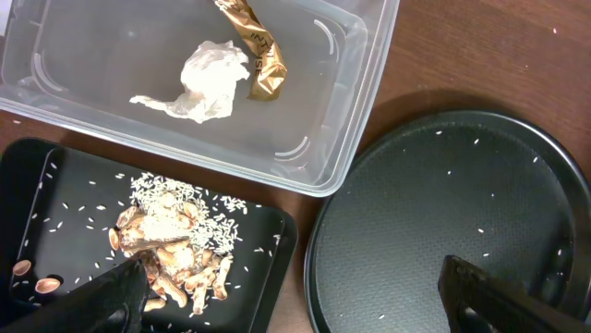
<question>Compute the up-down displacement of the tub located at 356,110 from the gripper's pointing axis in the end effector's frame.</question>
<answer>1.0 centimetres up</answer>
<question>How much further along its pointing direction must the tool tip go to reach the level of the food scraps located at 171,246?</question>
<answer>About 17.4 centimetres</answer>
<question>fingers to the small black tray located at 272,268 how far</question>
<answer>About 25.5 centimetres</answer>
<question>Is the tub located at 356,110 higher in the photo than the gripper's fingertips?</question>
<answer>Yes</answer>
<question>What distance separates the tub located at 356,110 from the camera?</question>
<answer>About 23.0 centimetres</answer>
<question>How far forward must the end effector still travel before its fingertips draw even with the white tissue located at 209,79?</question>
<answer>About 19.8 centimetres</answer>
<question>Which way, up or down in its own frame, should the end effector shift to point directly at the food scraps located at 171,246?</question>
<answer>Down</answer>
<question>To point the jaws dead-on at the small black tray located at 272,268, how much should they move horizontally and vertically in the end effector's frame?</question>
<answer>2.6 centimetres left; 17.8 centimetres down</answer>
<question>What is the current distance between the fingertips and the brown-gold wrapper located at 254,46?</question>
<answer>About 24.8 centimetres</answer>
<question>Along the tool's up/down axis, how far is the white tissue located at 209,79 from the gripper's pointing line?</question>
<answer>2.6 centimetres up</answer>
